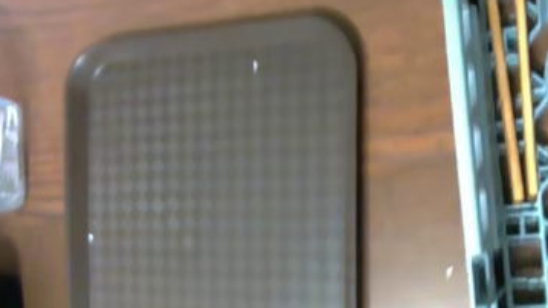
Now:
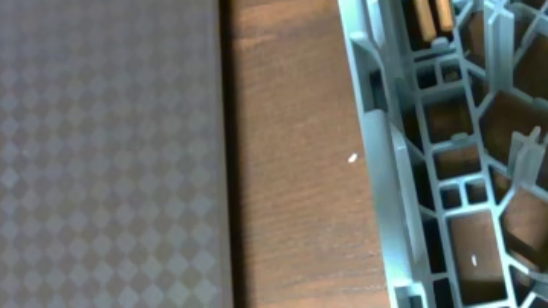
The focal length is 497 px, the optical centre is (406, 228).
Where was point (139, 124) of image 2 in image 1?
[289, 218]
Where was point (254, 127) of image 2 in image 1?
[376, 234]
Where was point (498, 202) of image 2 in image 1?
out of view
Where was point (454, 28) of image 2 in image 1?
[538, 192]
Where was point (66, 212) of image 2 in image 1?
[232, 275]
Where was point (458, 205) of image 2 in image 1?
out of view
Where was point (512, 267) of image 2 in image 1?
out of view
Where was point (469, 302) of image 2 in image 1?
out of view
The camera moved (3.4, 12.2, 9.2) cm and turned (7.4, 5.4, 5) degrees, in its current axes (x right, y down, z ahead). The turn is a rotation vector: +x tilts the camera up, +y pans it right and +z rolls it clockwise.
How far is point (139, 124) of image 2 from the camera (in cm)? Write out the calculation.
Same point in image 1: (289, 218)
Lens distortion: small
With the camera's turn undone = (289, 218) rotated by (-7.4, -5.4, -5) degrees = (240, 296)
Parallax in y = 296 - 124 = 172 px
Pixels from centre = 296 - 228 = 68 px
Depth = (focal length * move down - pixels from centre * move ahead) / parallax = (497 * 12.2 - 68 * 9.2) / 172 = (6063.4 - 625.6) / 172 = 5437.8 / 172 = 31.6 cm
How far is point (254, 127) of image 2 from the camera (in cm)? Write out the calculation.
Same point in image 1: (376, 234)
Lens distortion: small
With the camera's turn undone = (376, 234) rotated by (-7.4, -5.4, -5) degrees = (332, 304)
Parallax in y = 304 - 127 = 177 px
Pixels from centre = 304 - 228 = 76 px
Depth = (focal length * move down - pixels from centre * move ahead) / parallax = (497 * 12.2 - 76 * 9.2) / 177 = (6063.4 - 699.2) / 177 = 5364.2 / 177 = 30.3 cm
